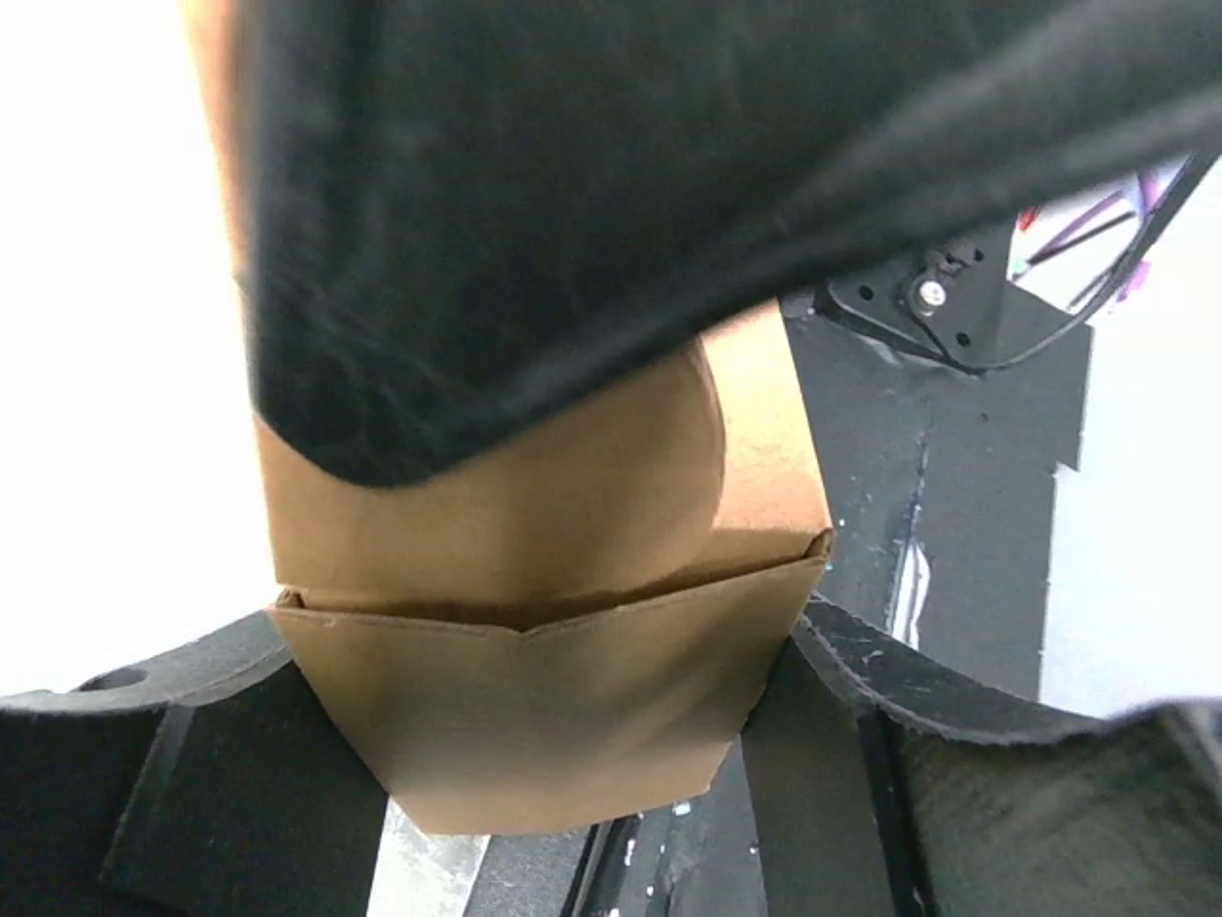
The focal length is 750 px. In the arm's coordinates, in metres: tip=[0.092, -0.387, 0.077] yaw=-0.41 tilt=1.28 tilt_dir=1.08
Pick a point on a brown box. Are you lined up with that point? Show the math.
Brown box: at (541, 631)
Where the gripper would land if it went straight down: (578, 552)
Error right in the image ≈ -0.018 m
Error up in the image ≈ -0.027 m
Image right, in the arm's axes = (cos(yaw), sin(yaw)) = (cos(-0.41), sin(-0.41)) = (0.917, -0.399)
Image up, in the arm's axes = (-sin(yaw), cos(yaw)) = (0.399, 0.917)
Move = error right * image right + error up * image up = -0.018 * (0.917, -0.399) + (-0.027) * (0.399, 0.917) = (-0.027, -0.018) m
New position = tip + move = (0.092, -0.387) + (-0.027, -0.018) = (0.065, -0.405) m
Distance to move = sqrt((-0.027)^2 + (-0.018)^2) = 0.032 m
Lined up (within 0.02 m)? 0.032 >= 0.02, so no
